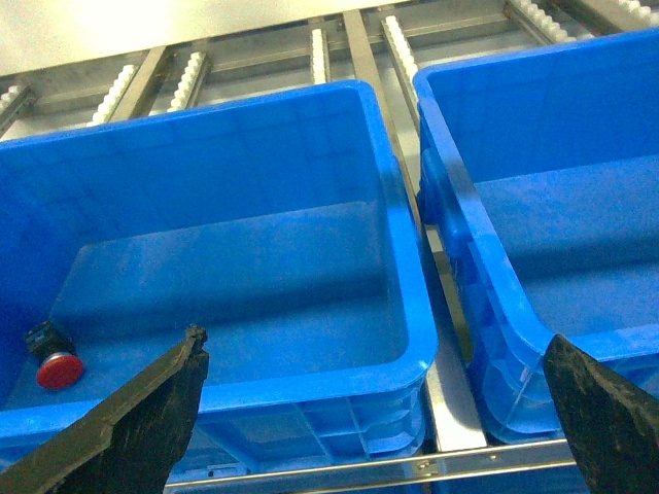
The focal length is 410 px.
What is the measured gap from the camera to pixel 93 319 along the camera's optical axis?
1.602 feet

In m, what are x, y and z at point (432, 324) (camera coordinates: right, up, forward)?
(0.054, -0.039, 0.236)

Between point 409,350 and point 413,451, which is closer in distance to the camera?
point 409,350

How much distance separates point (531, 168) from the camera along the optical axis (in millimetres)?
516

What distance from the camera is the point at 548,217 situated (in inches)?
18.87

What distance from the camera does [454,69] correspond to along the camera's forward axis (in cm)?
40.7

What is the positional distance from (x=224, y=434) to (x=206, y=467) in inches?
3.44

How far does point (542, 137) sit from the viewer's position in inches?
18.96

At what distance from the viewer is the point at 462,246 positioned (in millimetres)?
302

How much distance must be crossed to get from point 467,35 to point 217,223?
0.78m

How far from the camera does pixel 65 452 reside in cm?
6.3

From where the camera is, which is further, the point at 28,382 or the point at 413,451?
the point at 28,382

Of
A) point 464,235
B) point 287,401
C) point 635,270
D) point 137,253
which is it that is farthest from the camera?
point 137,253

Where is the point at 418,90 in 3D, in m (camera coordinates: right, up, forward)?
(0.078, 0.161, 0.396)

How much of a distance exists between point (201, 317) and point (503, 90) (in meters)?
0.41

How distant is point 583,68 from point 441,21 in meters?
0.66

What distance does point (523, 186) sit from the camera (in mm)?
512

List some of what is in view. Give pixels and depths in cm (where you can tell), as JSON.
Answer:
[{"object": "blue box", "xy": [310, 382]}, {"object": "red button", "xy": [55, 360], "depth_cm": 41.5}, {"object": "metal rail", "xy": [453, 413], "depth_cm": 34.2}]
